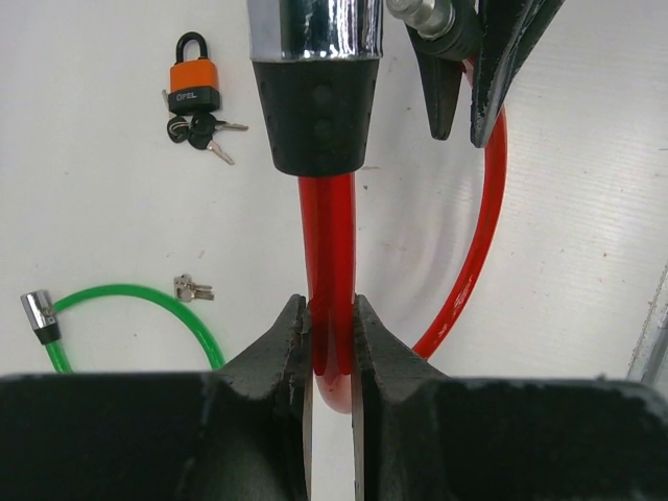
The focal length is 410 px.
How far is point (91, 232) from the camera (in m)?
0.429
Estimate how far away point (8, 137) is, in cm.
44.8
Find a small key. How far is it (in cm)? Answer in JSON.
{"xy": [200, 141], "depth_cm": 38.1}
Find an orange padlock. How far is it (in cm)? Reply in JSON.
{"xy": [193, 91], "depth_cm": 36.0}
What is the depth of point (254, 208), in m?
0.378
